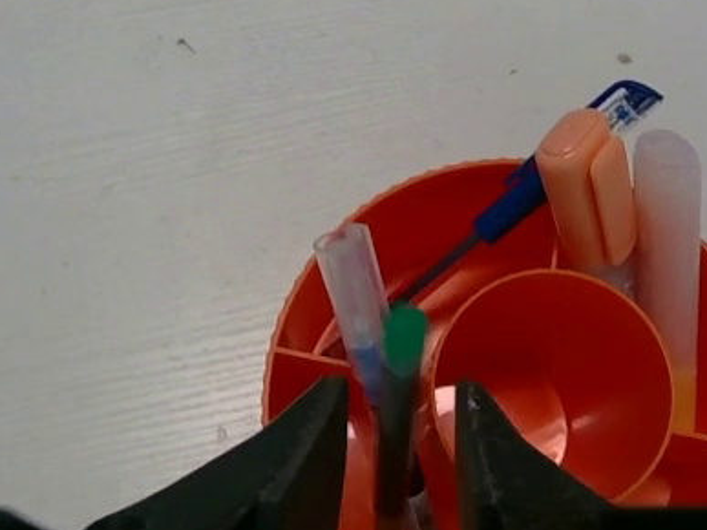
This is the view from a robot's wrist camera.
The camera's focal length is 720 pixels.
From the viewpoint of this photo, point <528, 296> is 18.7cm away.
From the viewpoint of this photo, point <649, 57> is 34.0cm away.
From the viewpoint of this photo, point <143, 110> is 33.2cm away.
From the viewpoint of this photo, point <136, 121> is 33.0cm away.
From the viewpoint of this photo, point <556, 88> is 33.5cm away.
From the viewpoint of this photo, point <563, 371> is 20.8cm away.
